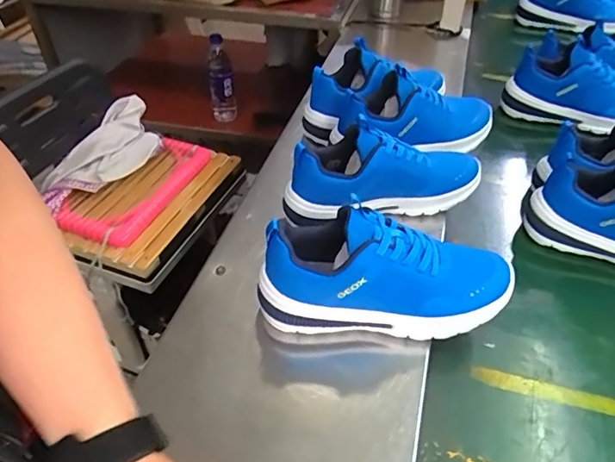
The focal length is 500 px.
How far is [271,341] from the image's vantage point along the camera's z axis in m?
0.532

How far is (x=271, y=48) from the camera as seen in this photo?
147.4 centimetres

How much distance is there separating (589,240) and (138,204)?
812 millimetres

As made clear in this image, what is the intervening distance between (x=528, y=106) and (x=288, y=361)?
62.4 cm

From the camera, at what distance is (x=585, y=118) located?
0.856 m

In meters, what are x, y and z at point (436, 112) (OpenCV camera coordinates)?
(0.177, -0.163, 0.690)

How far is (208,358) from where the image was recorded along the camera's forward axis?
49.3cm

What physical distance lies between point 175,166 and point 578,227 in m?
0.792

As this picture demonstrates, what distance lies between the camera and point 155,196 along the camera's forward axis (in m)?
1.045

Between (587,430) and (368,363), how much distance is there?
0.211m

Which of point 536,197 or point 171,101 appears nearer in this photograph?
point 536,197

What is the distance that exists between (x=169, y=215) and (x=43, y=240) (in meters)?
0.714

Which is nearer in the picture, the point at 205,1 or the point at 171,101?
the point at 205,1

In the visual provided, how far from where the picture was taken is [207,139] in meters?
1.388

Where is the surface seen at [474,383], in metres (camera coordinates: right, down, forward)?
(0.168, 0.154, 0.507)

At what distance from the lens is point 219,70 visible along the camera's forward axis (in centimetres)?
121.5

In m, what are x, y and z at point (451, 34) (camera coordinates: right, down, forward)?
(0.283, -0.385, 0.987)

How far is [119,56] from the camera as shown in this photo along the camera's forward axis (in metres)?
1.525

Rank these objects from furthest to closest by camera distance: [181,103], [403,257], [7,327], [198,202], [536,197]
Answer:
[181,103] → [198,202] → [536,197] → [403,257] → [7,327]

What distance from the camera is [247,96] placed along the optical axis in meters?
1.626

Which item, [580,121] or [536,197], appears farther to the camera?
[580,121]

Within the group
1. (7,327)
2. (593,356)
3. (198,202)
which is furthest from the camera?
(198,202)

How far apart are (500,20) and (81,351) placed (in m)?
1.341
